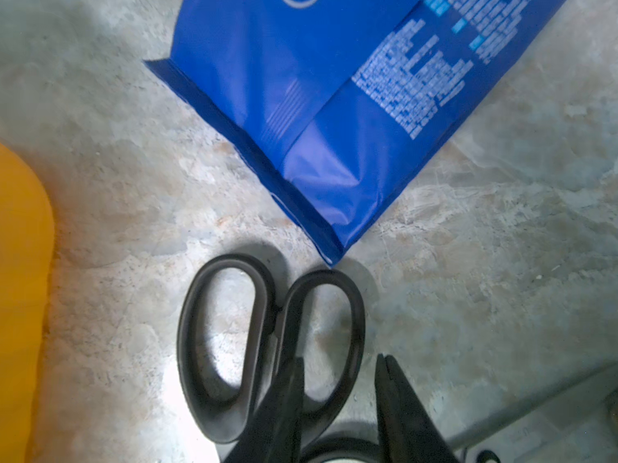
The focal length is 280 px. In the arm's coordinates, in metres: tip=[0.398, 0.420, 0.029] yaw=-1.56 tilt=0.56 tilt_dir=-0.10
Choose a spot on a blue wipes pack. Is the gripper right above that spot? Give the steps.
Blue wipes pack: pixel (317, 100)
Where the gripper would land: (329, 352)
Gap right in the picture ≈ -0.006 m
Gap up in the picture ≈ 0.086 m
Picture right, in the arm's axes = (cos(yaw), sin(yaw)) = (cos(-1.56), sin(-1.56)) = (0.011, -1.000)
Picture up, in the arm's axes = (-sin(yaw), cos(yaw)) = (1.000, 0.011)
Move = gap right × picture right + gap up × picture up = -0.006 × (0.011, -1.000) + 0.086 × (1.000, 0.011) = (0.086, 0.007) m
New position = tip + move = (0.398, 0.420) + (0.086, 0.007) = (0.484, 0.427) m
Distance to move = √(0.086² + 0.007²) = 0.086 m
Lined up (within 0.02 m)? 0.086 ≥ 0.02, so no
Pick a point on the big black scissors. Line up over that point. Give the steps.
Big black scissors: pixel (269, 309)
Where the gripper would land: (329, 352)
Gap right in the picture ≈ -0.024 m
Gap up in the picture ≈ 0.017 m
Picture right, in the arm's axes = (cos(yaw), sin(yaw)) = (cos(-1.56), sin(-1.56)) = (0.011, -1.000)
Picture up, in the arm's axes = (-sin(yaw), cos(yaw)) = (1.000, 0.011)
Move = gap right × picture right + gap up × picture up = -0.024 × (0.011, -1.000) + 0.017 × (1.000, 0.011) = (0.017, 0.024) m
New position = tip + move = (0.398, 0.420) + (0.017, 0.024) = (0.415, 0.444) m
Distance to move = √(0.017² + 0.024²) = 0.029 m
Lined up before moving (within 0.02 m)? 0.029 ≥ 0.02, so no
